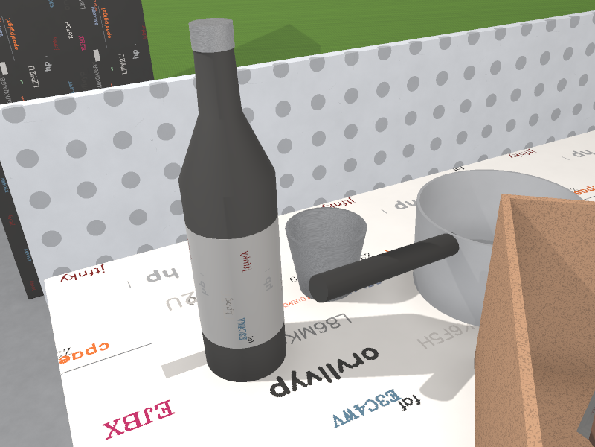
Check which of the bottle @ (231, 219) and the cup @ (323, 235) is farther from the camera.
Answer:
cup
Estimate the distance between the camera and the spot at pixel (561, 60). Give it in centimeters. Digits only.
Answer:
97.9
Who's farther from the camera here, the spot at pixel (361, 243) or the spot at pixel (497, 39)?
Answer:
spot at pixel (497, 39)
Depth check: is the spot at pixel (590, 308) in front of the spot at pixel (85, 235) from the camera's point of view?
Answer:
Yes
